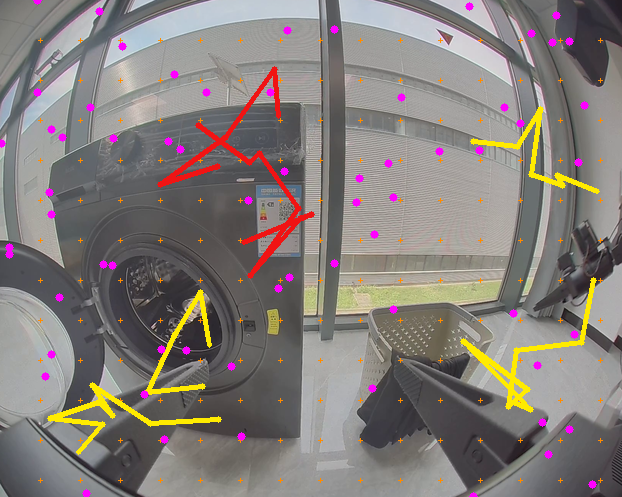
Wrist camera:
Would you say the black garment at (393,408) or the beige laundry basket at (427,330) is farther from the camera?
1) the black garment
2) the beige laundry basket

2

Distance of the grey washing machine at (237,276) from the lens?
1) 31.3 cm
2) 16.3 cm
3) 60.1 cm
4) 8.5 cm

1

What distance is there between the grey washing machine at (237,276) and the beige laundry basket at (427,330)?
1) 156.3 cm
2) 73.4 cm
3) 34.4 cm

2

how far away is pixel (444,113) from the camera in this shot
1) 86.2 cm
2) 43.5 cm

1

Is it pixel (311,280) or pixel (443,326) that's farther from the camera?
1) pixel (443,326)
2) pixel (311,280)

2

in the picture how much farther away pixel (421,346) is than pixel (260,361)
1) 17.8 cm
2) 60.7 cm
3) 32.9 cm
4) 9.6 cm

3

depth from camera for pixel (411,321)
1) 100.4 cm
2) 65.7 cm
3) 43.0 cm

2

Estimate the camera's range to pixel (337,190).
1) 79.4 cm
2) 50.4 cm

1

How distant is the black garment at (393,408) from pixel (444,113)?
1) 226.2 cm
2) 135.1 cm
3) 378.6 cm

2

